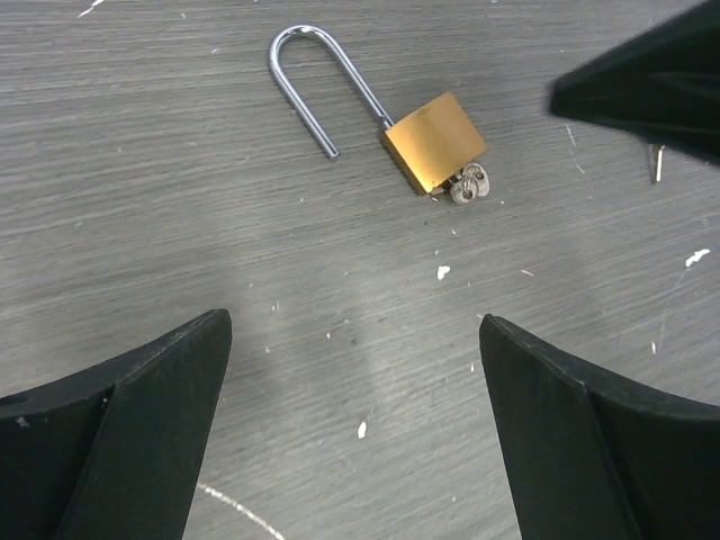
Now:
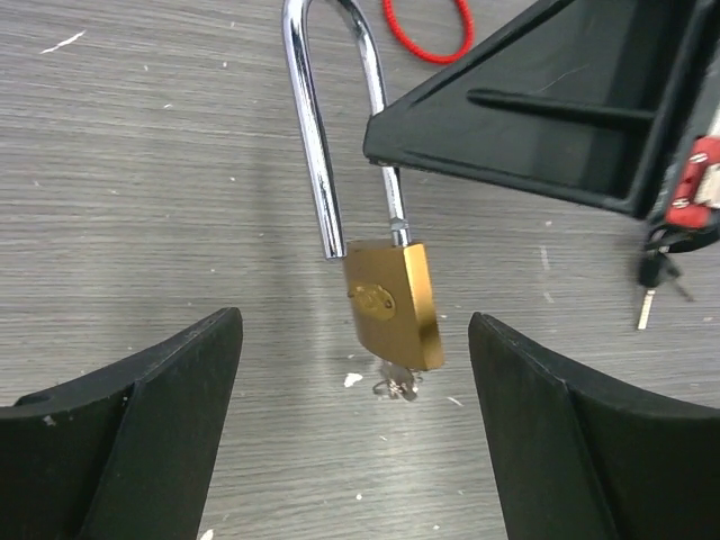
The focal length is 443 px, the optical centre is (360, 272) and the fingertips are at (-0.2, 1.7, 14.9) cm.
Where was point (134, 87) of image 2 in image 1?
[178, 36]
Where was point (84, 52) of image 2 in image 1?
[120, 8]
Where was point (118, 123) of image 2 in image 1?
[175, 75]
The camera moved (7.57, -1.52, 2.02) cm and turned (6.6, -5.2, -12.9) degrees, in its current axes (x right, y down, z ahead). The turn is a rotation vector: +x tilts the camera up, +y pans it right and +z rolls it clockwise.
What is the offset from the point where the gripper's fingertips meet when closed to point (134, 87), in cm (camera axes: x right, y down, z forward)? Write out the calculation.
Match in image 1: (178, 36)
Lens distortion: small
With the camera's turn undone = (178, 36) rotated by (-6.6, 5.2, 12.9) degrees = (278, 76)
Parallax in x = 278 - 134 = 144 px
Pixels from centre = 278 - 360 = -82 px
Depth = (focal length × move right - pixels from centre × move ahead) / parallax = (443 × 7.57 - (-82) × 2.02) / 144 = (3353.51 - (-165.64)) / 144 = 3519.15 / 144 = 24.4 cm
Right of the camera ≈ -12.6 cm
Down from the camera ≈ -10.3 cm
From the fingertips = (right, down, depth) - fingertips = (-12.6, -10.3, 24.4) - (-0.2, 1.7, 14.9) = (-12.4, -12.0, 9.5) cm
Between the fingers? no
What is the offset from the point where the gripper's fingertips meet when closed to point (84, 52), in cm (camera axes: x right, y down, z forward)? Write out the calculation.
Match in image 1: (120, 8)
Lens distortion: small
With the camera's turn undone = (120, 8) rotated by (-6.6, 5.2, 12.9) degrees = (235, 44)
Parallax in x = 235 - 84 = 151 px
Pixels from centre = 235 - 360 = -125 px
Depth = (focal length × move right - pixels from centre × move ahead) / parallax = (443 × 7.57 - (-125) × 2.02) / 151 = (3353.51 - (-252.5)) / 151 = 3606.01 / 151 = 23.9 cm
Right of the camera ≈ -15.1 cm
Down from the camera ≈ -12.1 cm
From the fingertips = (right, down, depth) - fingertips = (-15.1, -12.1, 23.9) - (-0.2, 1.7, 14.9) = (-14.9, -13.8, 9.0) cm
Between the fingers? no
